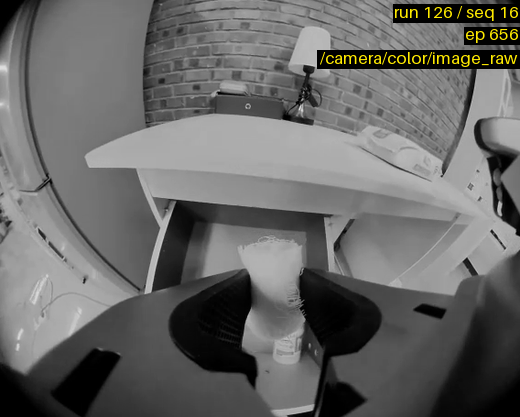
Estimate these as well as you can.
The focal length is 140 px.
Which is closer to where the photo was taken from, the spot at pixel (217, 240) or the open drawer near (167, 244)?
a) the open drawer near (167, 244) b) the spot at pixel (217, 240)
a)
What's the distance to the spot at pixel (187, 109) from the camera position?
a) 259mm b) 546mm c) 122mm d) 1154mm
b)
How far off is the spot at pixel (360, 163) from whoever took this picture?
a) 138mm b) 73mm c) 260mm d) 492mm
a)
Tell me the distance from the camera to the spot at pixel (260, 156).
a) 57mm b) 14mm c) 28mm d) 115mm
d)
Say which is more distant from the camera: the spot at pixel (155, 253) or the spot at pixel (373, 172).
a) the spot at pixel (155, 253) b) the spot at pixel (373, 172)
a)
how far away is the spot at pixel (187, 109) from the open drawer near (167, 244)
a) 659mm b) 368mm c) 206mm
a)
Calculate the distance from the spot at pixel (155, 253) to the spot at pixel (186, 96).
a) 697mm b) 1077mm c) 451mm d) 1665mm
a)
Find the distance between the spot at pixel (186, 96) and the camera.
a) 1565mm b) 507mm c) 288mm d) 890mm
b)
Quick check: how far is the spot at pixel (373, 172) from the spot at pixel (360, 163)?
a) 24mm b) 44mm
a)
